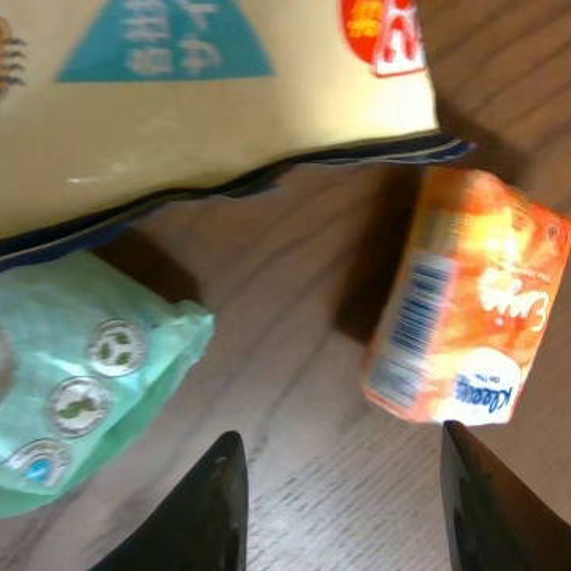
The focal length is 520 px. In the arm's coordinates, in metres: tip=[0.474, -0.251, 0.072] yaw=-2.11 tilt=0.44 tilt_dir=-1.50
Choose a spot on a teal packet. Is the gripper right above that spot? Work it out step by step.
Teal packet: at (42, 357)
Going straight down, the gripper lands at: (244, 348)
Gap right in the image ≈ -0.053 m
Gap up in the image ≈ 0.014 m
Image right, in the arm's axes = (cos(yaw), sin(yaw)) = (cos(-2.11), sin(-2.11)) = (-0.513, -0.858)
Image up, in the arm's axes = (-sin(yaw), cos(yaw)) = (0.858, -0.513)
Move = gap right · image right + gap up · image up = -0.053 · (-0.513, -0.858) + 0.014 · (0.858, -0.513) = (0.039, 0.038) m
Target = tip + move = (0.474, -0.251) + (0.039, 0.038) = (0.513, -0.213) m
Length of the move = √(0.039² + 0.038²) = 0.054 m
Lined up (within 0.02 m)? 0.054 ≥ 0.02, so no
